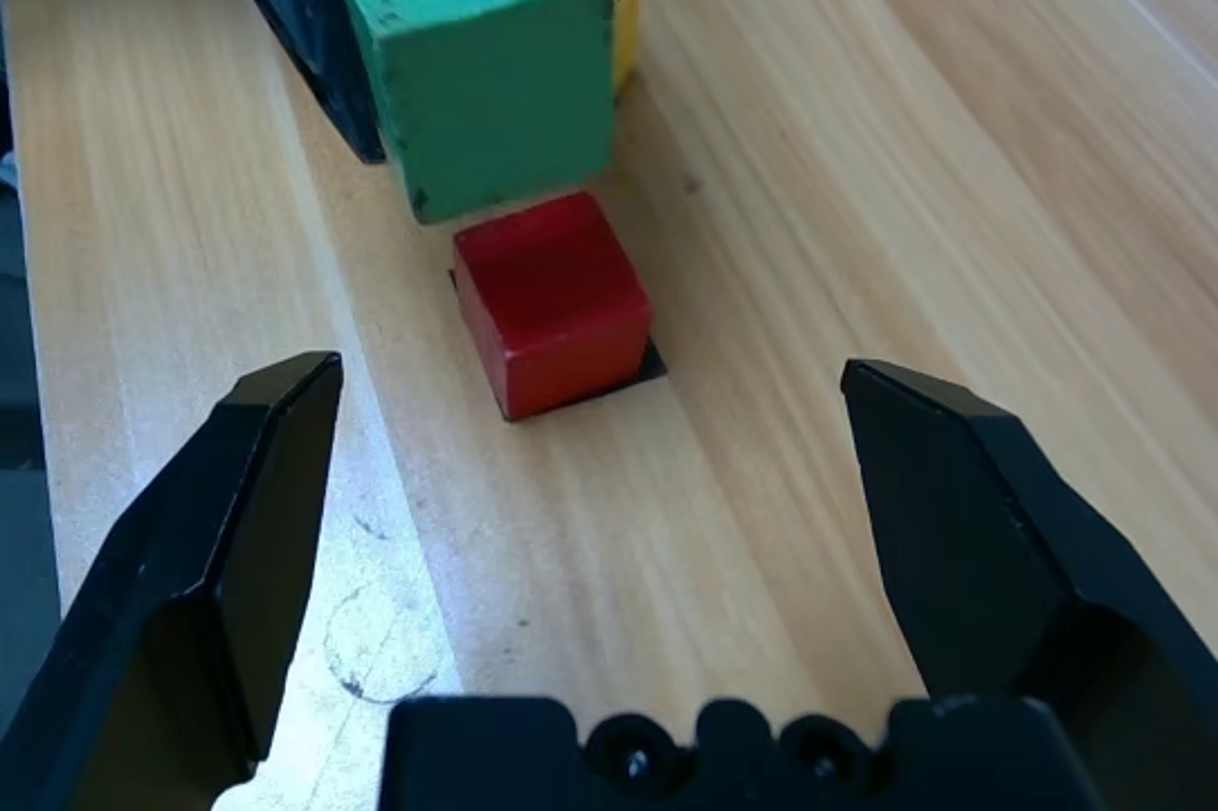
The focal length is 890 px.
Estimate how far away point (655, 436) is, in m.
0.24
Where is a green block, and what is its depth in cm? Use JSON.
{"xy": [482, 7], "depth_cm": 14.1}
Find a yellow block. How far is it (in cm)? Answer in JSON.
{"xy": [632, 39], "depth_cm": 28.9}
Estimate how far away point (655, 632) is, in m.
0.22
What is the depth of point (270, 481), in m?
0.10
